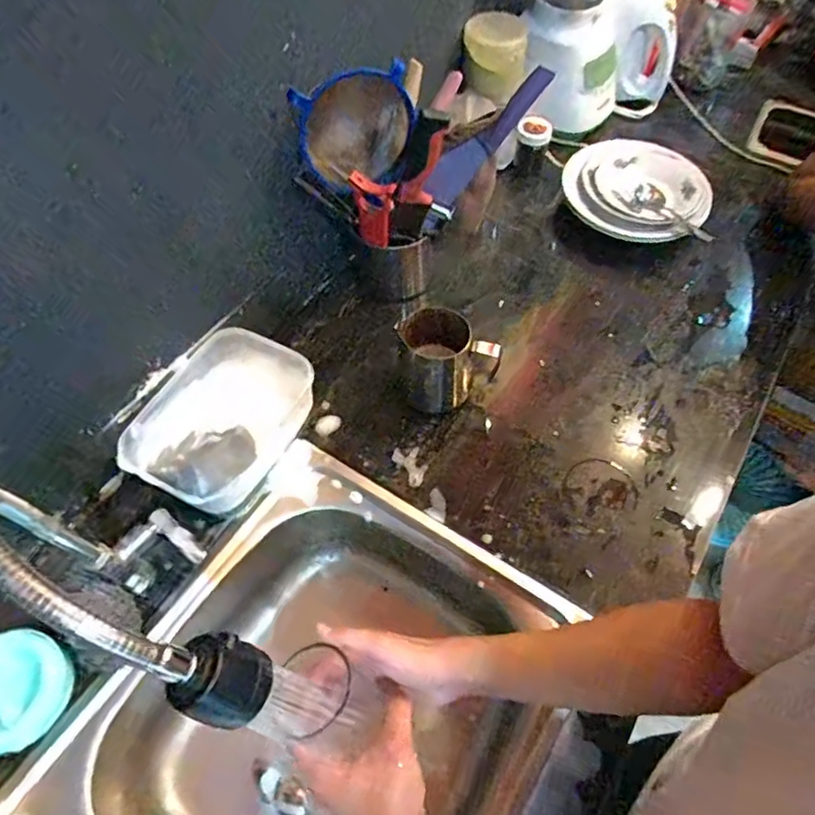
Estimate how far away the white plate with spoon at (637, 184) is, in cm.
89.4
